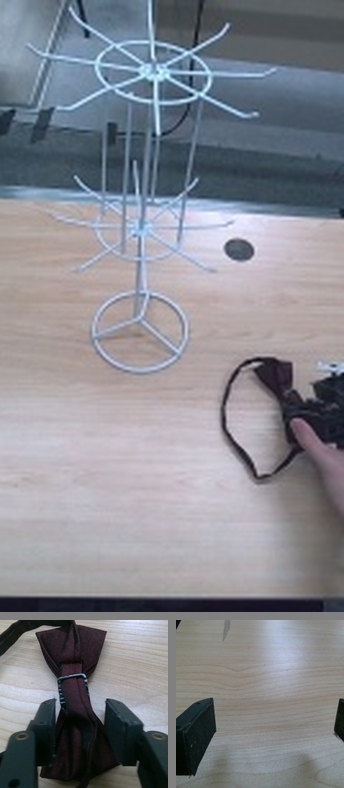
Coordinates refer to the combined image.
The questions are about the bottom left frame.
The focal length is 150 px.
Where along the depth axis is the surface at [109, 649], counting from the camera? around 13.6 centimeters
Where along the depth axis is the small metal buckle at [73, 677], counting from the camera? around 8.9 centimeters
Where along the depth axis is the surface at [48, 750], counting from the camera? around 7.2 centimeters
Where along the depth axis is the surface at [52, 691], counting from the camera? around 12.6 centimeters
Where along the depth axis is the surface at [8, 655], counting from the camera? around 13.7 centimeters
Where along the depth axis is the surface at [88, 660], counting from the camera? around 10.3 centimeters
